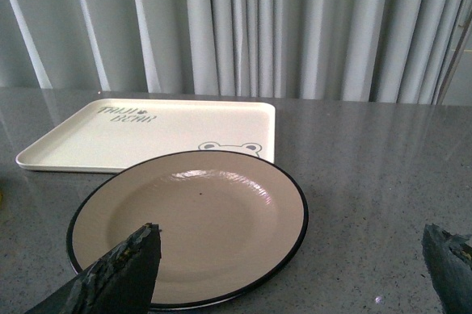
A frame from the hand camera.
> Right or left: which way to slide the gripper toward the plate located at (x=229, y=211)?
Left.
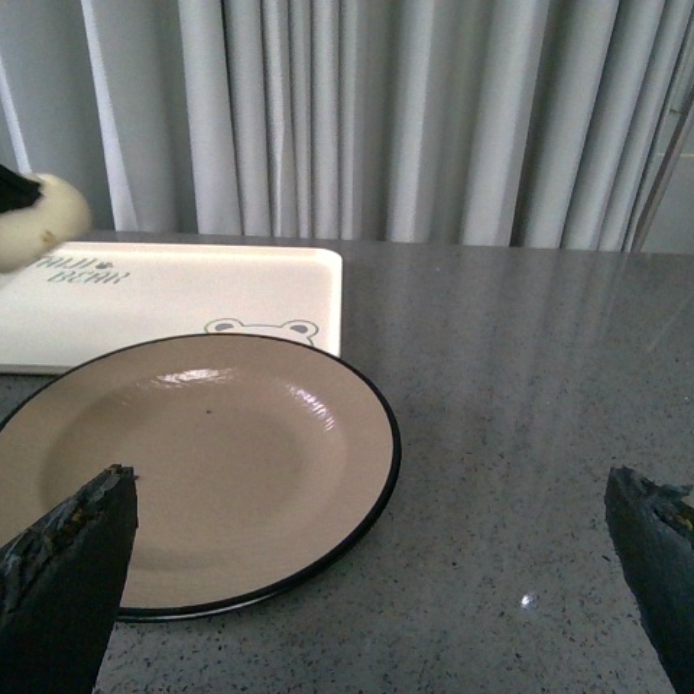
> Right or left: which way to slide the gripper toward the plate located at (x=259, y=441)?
Left.
